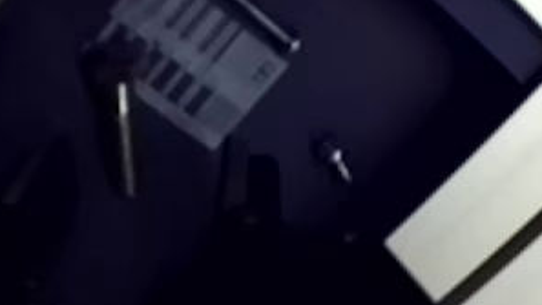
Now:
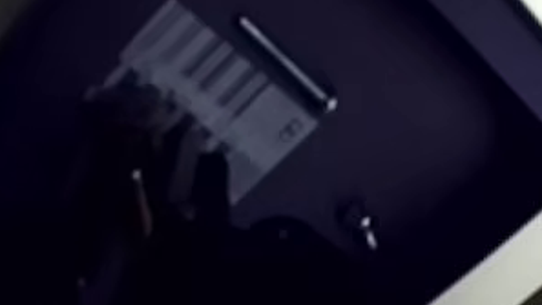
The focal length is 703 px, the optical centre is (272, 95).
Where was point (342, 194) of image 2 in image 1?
[315, 130]
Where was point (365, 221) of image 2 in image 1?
[337, 154]
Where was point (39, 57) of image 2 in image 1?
[51, 13]
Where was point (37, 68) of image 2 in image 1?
[50, 23]
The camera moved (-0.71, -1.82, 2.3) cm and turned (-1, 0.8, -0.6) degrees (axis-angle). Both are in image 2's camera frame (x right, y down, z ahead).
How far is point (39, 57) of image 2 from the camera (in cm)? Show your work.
In image 1: (51, 13)
Lens distortion: too large to triangulate
Estimated depth ≈ 17.0 cm
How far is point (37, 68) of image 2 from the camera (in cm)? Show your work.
In image 1: (50, 23)
Lens distortion: too large to triangulate
Estimated depth ≈ 17.1 cm
